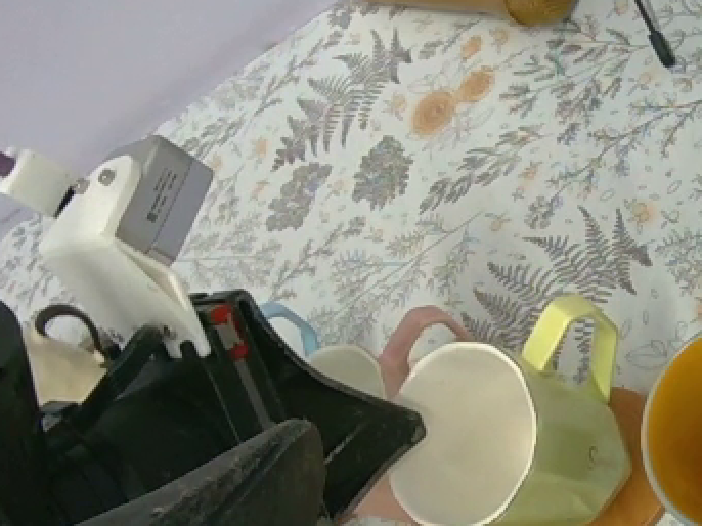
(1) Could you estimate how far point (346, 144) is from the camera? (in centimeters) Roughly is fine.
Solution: 73 centimeters.
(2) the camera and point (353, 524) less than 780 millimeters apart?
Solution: Yes.
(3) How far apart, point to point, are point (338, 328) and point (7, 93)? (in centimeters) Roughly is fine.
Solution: 46 centimeters.
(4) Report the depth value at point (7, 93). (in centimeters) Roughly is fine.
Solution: 93 centimeters.
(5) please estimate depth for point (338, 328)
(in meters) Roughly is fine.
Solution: 0.66 meters.
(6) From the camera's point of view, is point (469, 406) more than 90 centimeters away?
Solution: No.
